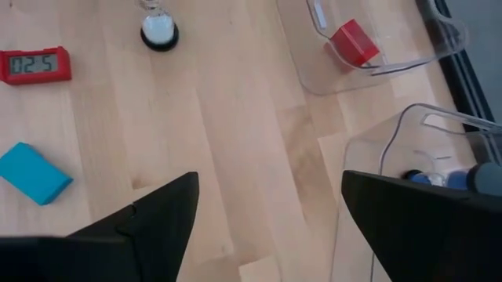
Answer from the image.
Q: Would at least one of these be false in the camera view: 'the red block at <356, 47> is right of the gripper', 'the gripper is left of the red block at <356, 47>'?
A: No.
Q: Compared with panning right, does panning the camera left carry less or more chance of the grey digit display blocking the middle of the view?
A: More.
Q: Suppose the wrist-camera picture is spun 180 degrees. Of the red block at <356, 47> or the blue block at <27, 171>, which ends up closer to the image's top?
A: The blue block.
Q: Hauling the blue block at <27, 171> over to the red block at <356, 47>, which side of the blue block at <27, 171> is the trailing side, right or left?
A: Left.
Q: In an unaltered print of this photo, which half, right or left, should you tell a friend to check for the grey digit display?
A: Left.
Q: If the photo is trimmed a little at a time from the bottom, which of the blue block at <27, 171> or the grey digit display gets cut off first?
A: The blue block.
